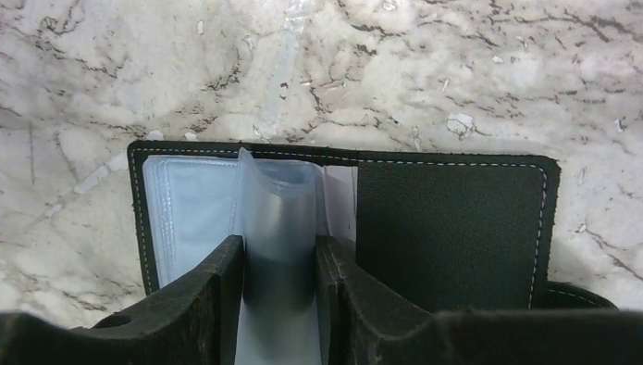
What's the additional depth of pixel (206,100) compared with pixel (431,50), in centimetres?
2.7 centimeters
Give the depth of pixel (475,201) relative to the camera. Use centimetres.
12.8 centimeters
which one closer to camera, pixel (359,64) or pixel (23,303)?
Pixel (359,64)
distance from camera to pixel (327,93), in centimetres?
14.0 centimeters
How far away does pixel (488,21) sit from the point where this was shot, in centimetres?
12.1 centimeters
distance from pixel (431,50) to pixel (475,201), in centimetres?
4.9 centimeters
